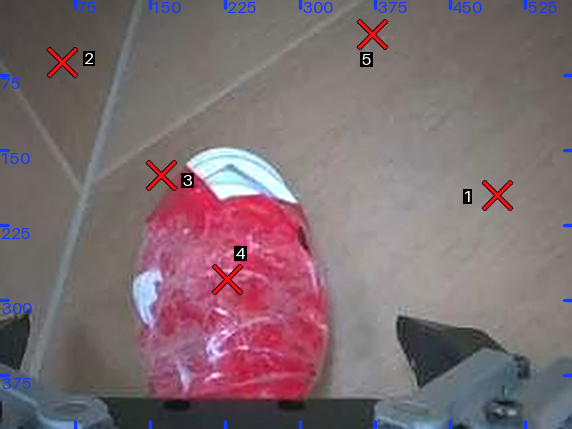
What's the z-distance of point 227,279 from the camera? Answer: 20.8 centimeters.
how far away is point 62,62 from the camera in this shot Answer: 28.4 centimeters.
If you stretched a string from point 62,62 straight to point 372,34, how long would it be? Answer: 11.5 centimeters.
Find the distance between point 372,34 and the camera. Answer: 27.2 centimeters.
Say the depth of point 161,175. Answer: 26.2 centimeters.
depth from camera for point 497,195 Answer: 24.6 centimeters.
